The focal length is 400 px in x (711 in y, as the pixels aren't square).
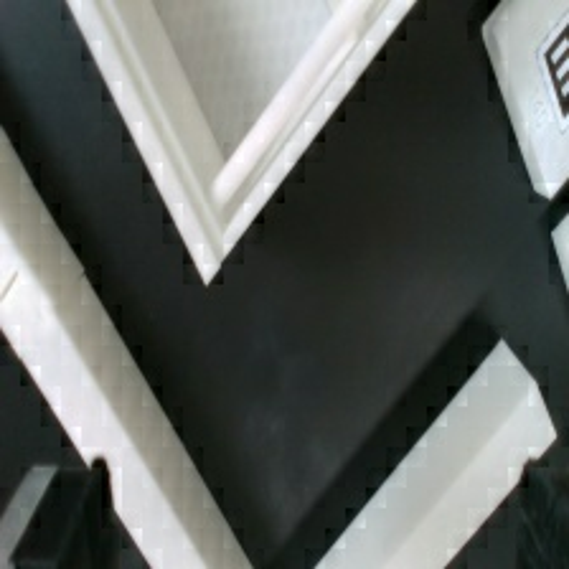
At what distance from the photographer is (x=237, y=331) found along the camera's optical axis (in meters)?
0.204

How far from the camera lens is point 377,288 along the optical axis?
0.203m

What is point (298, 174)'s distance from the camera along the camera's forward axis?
7.55 inches

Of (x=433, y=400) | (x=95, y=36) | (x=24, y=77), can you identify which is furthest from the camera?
(x=433, y=400)

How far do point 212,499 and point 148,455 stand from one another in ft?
0.146

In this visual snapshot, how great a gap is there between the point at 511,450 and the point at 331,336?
88 mm

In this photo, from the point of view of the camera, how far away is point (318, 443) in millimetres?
216

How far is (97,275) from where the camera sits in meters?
0.197

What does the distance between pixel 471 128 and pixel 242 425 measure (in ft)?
0.462

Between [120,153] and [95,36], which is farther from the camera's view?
[120,153]

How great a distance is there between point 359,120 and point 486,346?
96 millimetres

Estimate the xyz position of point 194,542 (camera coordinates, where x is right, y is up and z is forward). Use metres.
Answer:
(-0.044, -0.069, 0.189)

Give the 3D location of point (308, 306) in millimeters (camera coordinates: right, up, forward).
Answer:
(10, -7, 203)

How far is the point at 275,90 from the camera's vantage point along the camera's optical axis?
0.603 feet

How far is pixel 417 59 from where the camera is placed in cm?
18.5

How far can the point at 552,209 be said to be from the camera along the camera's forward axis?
0.199m

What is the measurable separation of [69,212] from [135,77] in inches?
3.35

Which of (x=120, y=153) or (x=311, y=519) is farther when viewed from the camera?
(x=311, y=519)

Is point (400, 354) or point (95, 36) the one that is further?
point (400, 354)

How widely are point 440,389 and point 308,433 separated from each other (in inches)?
2.80

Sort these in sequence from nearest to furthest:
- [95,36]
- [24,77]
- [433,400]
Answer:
[95,36], [24,77], [433,400]

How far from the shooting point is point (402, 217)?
0.197 metres

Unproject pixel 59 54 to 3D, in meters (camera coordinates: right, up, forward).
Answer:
(-0.102, 0.056, 0.179)
